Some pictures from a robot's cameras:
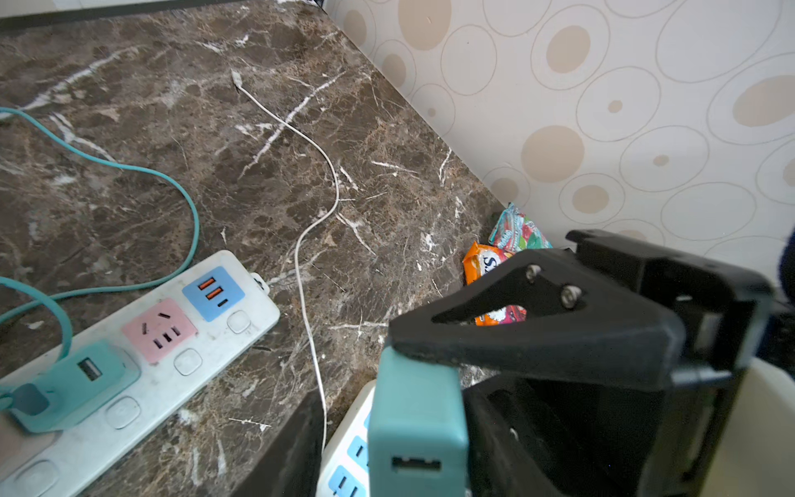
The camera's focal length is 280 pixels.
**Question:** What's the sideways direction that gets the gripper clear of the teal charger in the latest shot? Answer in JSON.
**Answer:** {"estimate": "right"}

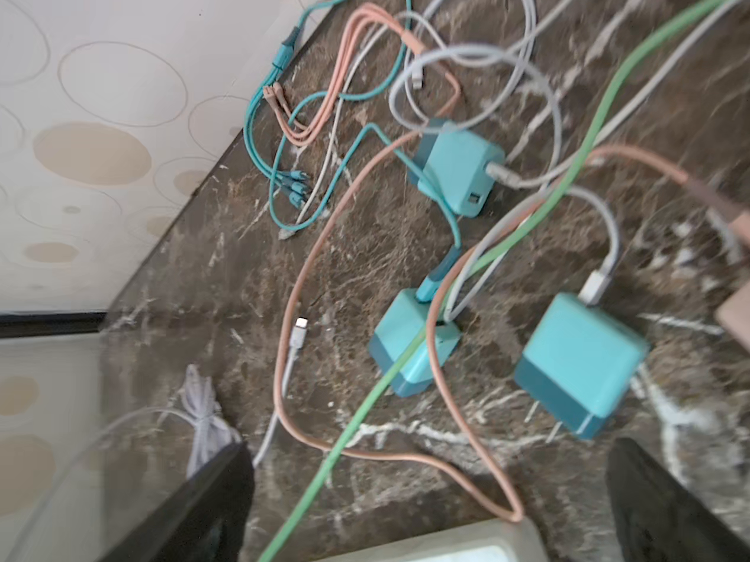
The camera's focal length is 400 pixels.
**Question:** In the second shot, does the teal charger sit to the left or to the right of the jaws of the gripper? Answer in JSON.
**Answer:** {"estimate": "right"}

